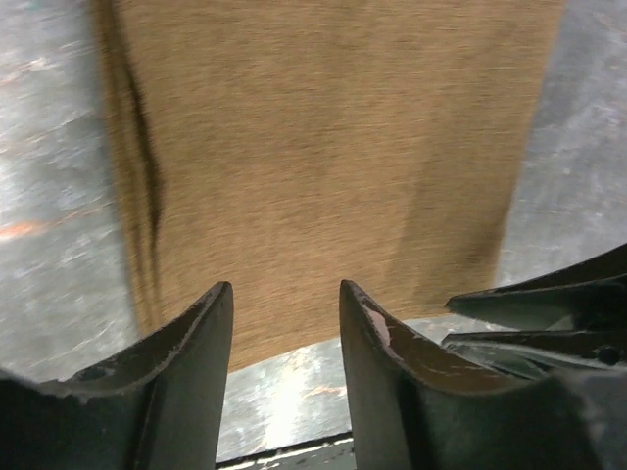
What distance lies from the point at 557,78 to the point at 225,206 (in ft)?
0.76

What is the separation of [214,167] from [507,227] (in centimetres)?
22.9

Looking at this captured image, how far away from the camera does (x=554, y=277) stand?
232mm

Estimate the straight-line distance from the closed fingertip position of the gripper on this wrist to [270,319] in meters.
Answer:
0.10

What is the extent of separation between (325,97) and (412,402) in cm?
17.4

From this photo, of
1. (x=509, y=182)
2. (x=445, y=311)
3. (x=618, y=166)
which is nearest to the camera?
(x=509, y=182)

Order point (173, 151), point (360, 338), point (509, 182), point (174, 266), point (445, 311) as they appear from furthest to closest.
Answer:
point (445, 311) > point (509, 182) > point (174, 266) > point (173, 151) > point (360, 338)

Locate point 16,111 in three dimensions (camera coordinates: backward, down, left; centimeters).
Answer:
(-14.8, -4.6, 10.9)

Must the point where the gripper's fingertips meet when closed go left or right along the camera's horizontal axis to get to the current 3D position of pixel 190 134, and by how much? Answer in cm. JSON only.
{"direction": "left", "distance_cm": 4.3}

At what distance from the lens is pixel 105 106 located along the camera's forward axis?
16.1 centimetres

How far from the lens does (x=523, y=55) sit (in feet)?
0.84

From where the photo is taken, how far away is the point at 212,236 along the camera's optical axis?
20.6cm

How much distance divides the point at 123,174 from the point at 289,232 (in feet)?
0.29

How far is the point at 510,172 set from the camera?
0.29 m

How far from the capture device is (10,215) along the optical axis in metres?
0.16

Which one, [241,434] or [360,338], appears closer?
[360,338]

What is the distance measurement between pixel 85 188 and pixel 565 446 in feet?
0.60

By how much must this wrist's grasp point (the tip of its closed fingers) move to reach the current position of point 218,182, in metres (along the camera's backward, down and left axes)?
(-0.048, -0.044, 0.034)

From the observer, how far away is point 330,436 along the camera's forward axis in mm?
324

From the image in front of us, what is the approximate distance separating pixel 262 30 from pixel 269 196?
75 mm

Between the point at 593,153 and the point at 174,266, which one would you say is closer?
the point at 174,266

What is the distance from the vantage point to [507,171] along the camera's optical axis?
0.959ft

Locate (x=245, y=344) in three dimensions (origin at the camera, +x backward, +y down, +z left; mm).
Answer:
(-241, 63, 40)

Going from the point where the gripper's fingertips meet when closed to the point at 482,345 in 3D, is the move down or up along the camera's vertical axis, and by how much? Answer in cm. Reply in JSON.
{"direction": "down", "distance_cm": 4.1}

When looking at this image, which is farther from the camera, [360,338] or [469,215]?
[469,215]

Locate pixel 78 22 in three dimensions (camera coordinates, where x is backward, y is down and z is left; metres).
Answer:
(-0.147, -0.077, 0.085)

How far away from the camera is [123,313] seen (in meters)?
0.20
